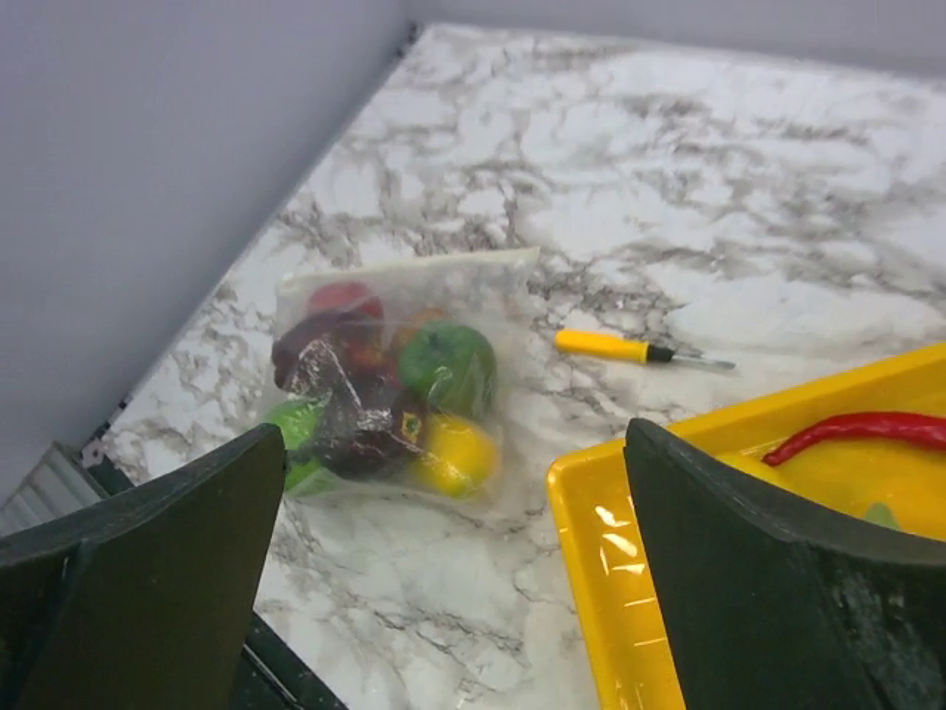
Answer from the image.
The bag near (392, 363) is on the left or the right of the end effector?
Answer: To bring the tool in line with the bag, nudge it left.
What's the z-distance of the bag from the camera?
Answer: Judging by eye, the bag is 437 millimeters from the camera.
